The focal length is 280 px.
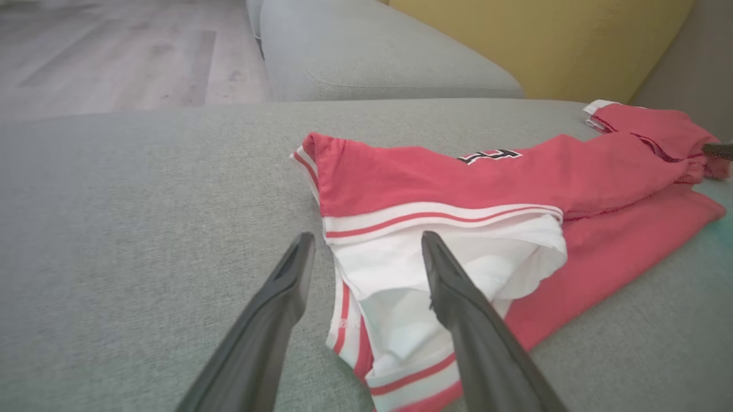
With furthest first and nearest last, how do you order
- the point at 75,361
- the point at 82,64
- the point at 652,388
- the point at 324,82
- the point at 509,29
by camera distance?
the point at 82,64, the point at 509,29, the point at 324,82, the point at 652,388, the point at 75,361

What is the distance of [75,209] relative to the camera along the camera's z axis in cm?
17.6

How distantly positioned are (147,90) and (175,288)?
1.34 meters

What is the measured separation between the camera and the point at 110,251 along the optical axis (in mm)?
157

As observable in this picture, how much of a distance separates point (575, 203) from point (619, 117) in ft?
0.95

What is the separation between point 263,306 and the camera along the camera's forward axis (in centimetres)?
7.1

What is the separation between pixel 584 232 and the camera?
0.653 ft

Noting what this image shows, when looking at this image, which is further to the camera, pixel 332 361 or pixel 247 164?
pixel 247 164

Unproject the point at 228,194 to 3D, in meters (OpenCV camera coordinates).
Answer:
(-0.099, -0.017, 0.199)

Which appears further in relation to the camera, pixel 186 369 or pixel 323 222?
pixel 323 222

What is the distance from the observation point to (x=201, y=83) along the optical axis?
1.19 meters

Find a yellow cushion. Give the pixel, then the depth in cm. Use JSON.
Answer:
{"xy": [543, 34], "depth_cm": 65.6}

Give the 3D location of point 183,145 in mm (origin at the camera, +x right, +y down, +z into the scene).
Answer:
(-159, -63, 239)

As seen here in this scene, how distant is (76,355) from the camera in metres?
0.12

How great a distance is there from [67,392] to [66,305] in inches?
1.79

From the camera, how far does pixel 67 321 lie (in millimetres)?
129

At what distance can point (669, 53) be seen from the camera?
0.64 m
